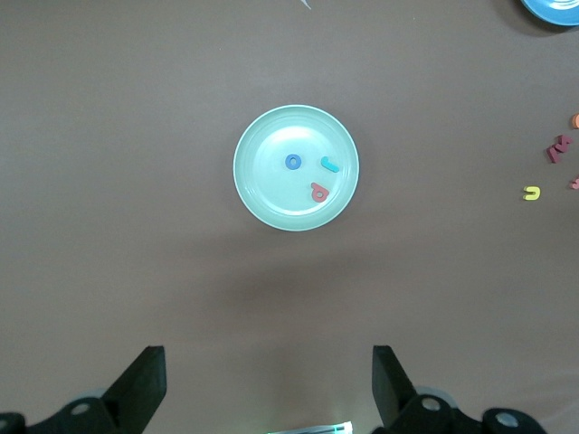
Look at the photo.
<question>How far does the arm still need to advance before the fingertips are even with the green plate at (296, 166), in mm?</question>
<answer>418 millimeters</answer>
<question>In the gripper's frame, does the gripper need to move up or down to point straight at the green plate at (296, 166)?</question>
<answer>Up</answer>
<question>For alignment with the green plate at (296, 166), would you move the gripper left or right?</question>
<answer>Right</answer>
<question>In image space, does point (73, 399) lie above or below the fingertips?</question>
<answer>Below</answer>
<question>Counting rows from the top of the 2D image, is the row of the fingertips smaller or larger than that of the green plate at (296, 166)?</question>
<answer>Larger</answer>
